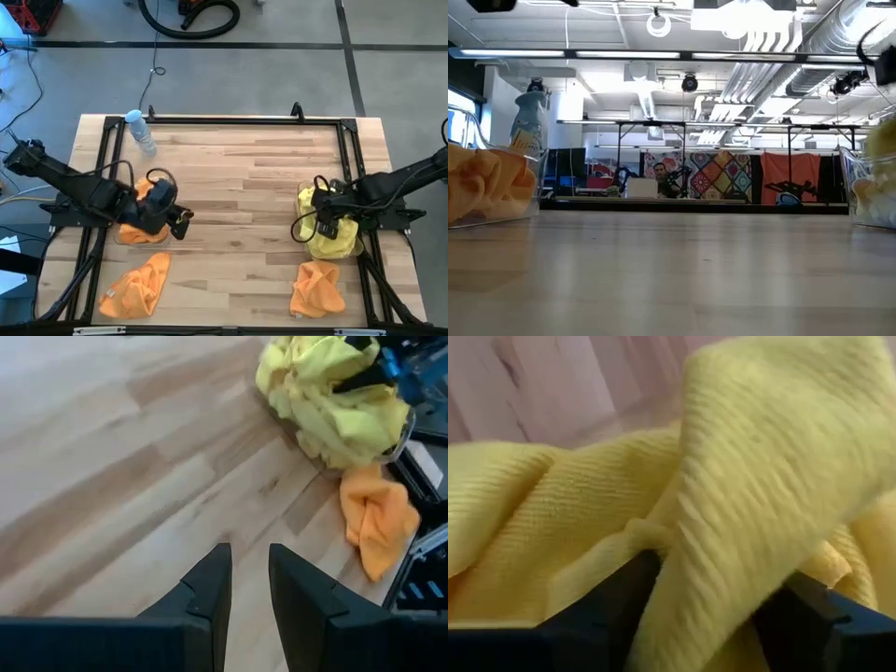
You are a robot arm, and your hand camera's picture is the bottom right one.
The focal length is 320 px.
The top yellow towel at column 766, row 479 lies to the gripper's right.
